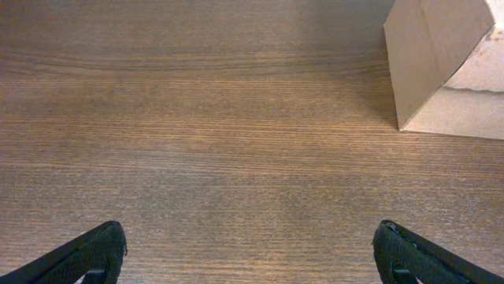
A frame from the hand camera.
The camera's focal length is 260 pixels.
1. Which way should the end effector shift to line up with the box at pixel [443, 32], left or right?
Right
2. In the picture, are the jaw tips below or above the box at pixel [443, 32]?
Below
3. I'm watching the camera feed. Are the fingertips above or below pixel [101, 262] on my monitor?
Above
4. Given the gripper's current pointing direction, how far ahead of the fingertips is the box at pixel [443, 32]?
10.5 cm
